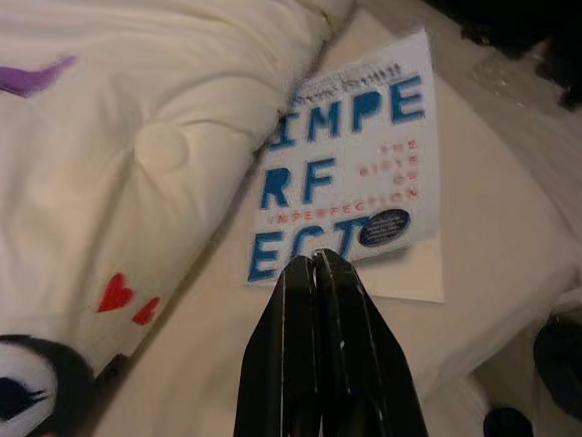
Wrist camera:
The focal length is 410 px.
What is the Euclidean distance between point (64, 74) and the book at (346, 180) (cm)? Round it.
Just about 20 cm.
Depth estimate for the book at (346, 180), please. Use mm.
Around 302 mm.
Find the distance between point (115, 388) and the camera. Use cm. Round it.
27 cm, roughly.
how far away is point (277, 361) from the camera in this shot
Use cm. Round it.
Close to 7 cm.
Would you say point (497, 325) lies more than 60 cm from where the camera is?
Nope.
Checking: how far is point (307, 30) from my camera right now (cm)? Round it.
Roughly 35 cm from the viewpoint.
